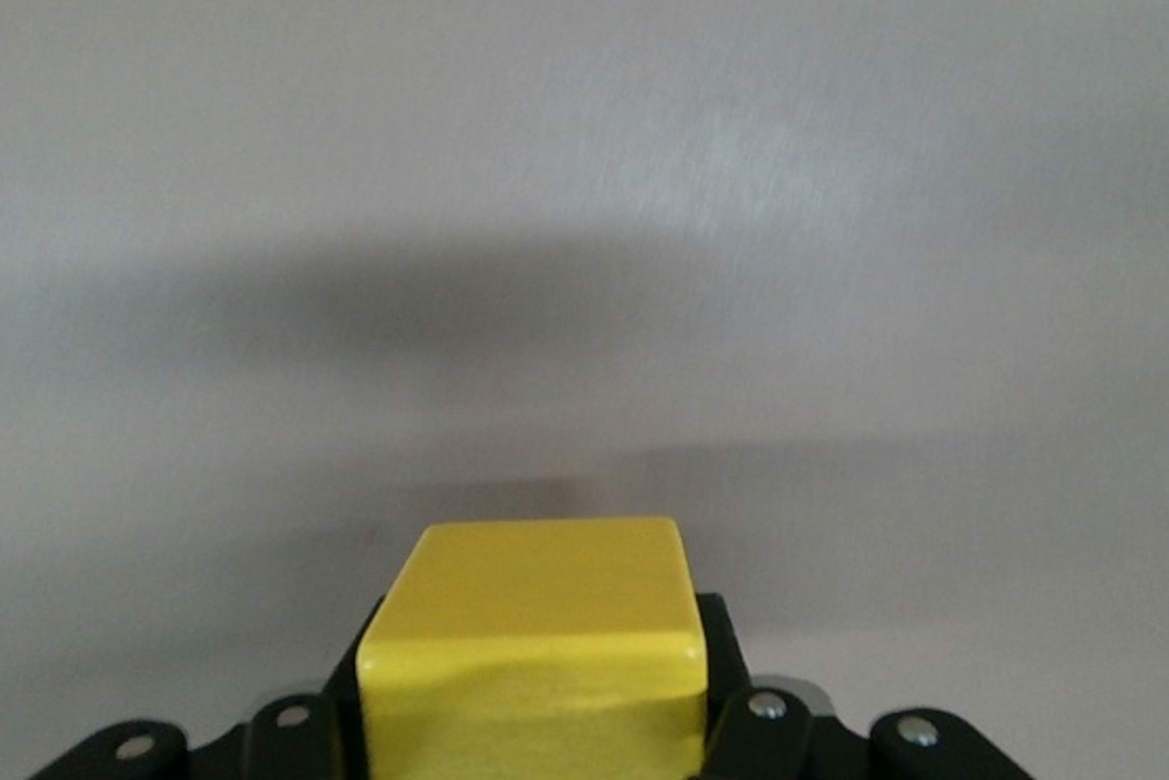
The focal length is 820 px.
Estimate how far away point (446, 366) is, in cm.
19.9
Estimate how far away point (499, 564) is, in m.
0.138
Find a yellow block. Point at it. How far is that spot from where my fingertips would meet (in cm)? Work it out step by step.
Where the fingertips would meet: pixel (550, 633), depth ≈ 16.4 cm
Yellow block: pixel (530, 659), depth ≈ 11.2 cm
Ahead = object depth - fingertip depth = 11.2 - 16.4 = -5.2 cm
Right of the fingertips ≈ 0.1 cm
Down from the fingertips ≈ -1.5 cm
Straight-line distance = √(ahead² + right² + down²) = √((-5.2)² + 0.1² + (-1.5)²) = 5.4 cm
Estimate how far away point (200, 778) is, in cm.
10.7
